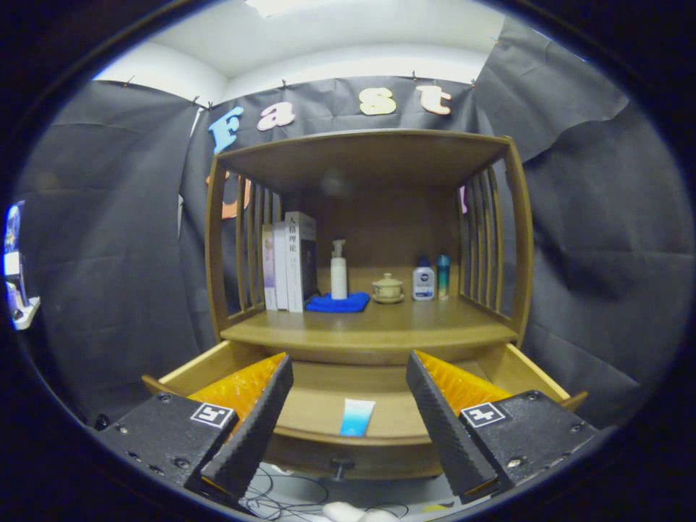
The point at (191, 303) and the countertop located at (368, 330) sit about 1092 mm from each other.
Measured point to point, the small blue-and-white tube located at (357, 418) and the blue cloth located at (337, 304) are 318 mm apart.
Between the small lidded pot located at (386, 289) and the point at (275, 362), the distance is 491 mm.
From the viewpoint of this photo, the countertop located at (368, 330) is 408 mm away.
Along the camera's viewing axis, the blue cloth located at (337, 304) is 552 mm out.
